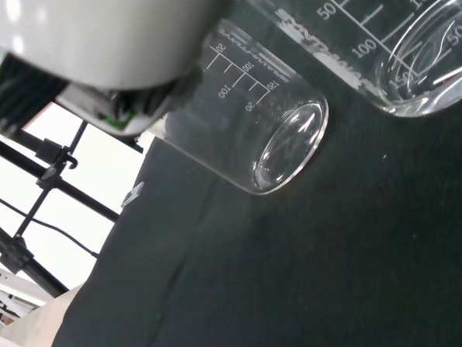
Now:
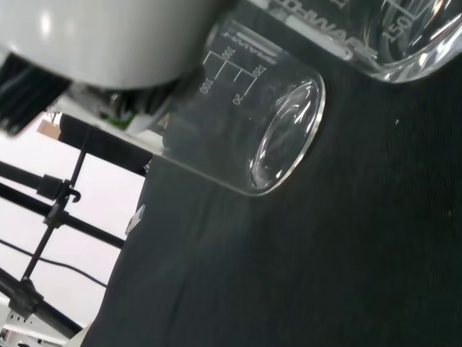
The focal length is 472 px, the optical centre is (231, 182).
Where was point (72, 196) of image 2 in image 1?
[69, 163]
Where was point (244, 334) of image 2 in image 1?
[235, 311]
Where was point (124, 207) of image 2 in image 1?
[111, 176]
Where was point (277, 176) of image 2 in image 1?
[277, 180]
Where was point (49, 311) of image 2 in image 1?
[37, 269]
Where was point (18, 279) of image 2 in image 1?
[11, 235]
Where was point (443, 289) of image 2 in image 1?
[400, 294]
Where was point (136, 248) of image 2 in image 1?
[132, 221]
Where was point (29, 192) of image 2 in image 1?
[28, 153]
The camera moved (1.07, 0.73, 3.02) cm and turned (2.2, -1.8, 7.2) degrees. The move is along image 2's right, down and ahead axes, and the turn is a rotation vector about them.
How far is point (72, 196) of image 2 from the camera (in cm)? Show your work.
Match in image 1: (69, 163)
Lens distortion: small
Without the rotation = (69, 163) rotated by (-2.2, 1.8, -7.2) degrees = (85, 201)
Parallax in x = 85 - 72 = 13 px
Pixels from centre = 85 - 231 = -146 px
Depth = (focal length × move right - pixels from centre × move ahead) / parallax = (472 × 1.07 - (-146) × 3.02) / 13 = (505.04 - (-440.92)) / 13 = 945.96 / 13 = 72.8 cm
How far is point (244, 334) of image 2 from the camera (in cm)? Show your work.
Match in image 1: (235, 311)
Lens distortion: small
Without the rotation = (235, 311) rotated by (-2.2, 1.8, -7.2) degrees = (267, 328)
Parallax in x = 267 - 244 = 23 px
Pixels from centre = 267 - 231 = 36 px
Depth = (focal length × move right - pixels from centre × move ahead) / parallax = (472 × 1.07 - 36 × 3.02) / 23 = (505.04 - 108.72) / 23 = 396.32 / 23 = 17.2 cm
